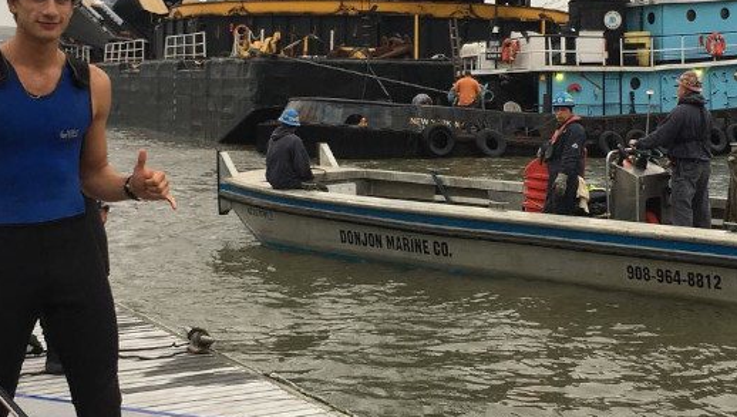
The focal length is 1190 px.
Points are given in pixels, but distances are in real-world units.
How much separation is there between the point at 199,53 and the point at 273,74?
8.51 meters

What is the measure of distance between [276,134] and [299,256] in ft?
4.74

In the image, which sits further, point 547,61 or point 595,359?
point 547,61

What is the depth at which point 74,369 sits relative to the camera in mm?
3806

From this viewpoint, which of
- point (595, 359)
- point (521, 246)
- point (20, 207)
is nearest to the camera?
point (20, 207)

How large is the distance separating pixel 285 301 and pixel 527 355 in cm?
303

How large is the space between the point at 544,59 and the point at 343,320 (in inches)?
800

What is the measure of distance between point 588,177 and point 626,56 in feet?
24.4

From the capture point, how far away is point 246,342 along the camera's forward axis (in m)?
9.63

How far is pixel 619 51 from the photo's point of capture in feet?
98.0

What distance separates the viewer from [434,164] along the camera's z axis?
26.3 metres

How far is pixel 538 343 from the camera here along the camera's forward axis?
9.42 metres

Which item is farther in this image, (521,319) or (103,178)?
(521,319)

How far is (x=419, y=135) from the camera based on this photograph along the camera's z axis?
2720cm

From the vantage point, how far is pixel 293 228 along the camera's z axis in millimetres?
13774

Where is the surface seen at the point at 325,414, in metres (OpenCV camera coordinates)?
(-0.21, 1.02, 5.89)

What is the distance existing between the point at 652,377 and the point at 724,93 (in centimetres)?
2325

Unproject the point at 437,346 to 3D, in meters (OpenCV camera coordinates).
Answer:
(0.54, 1.08, 9.32)

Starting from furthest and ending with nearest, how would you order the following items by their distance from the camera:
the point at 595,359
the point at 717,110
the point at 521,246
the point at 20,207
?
the point at 717,110 > the point at 521,246 > the point at 595,359 > the point at 20,207

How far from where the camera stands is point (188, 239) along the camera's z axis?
1556cm

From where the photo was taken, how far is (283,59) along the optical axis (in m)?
31.9

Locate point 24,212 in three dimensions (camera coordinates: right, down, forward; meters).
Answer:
(-1.03, 0.01, 3.63)

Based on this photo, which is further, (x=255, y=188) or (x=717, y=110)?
(x=717, y=110)
